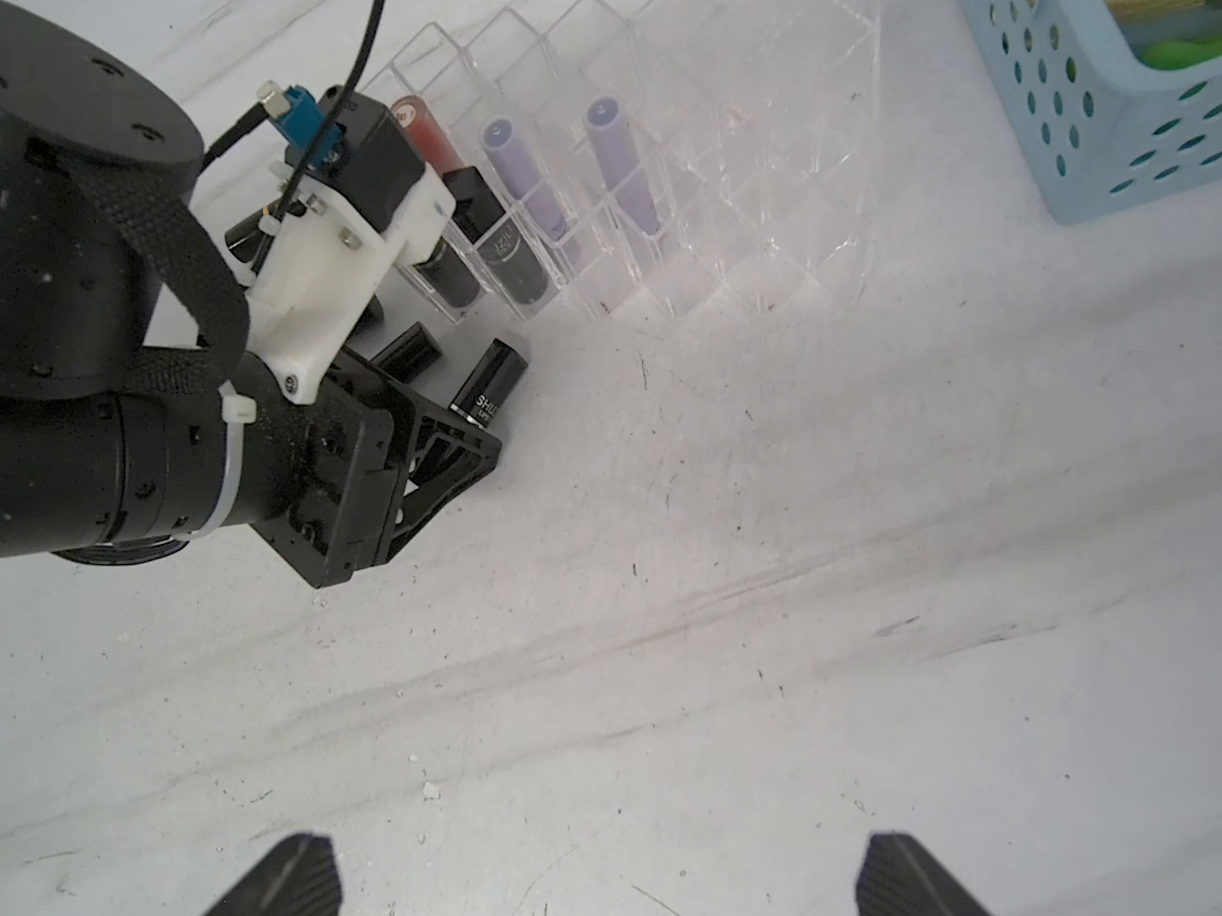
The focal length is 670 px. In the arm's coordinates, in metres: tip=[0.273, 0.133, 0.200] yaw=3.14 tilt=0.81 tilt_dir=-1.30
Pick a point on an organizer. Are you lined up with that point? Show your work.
Organizer: at (719, 64)
Spot straight below the gripper: (726, 770)
Error right in the image ≈ 0.015 m
Error up in the image ≈ 0.319 m
Image right, in the arm's axes = (cos(yaw), sin(yaw)) = (cos(3.14), sin(3.14)) = (-1.000, 0.002)
Image up, in the arm's axes = (-sin(yaw), cos(yaw)) = (-0.002, -1.000)
Move = error right · image right + error up · image up = 0.015 · (-1.000, 0.002) + 0.319 · (-0.002, -1.000) = (-0.016, -0.319) m
Target = tip + move = (0.273, 0.133) + (-0.016, -0.319) = (0.257, -0.186) m
Length of the move = √((-0.016)² + (-0.319)²) = 0.319 m
Lined up (within 0.02 m)? 0.319 ≥ 0.02, so no
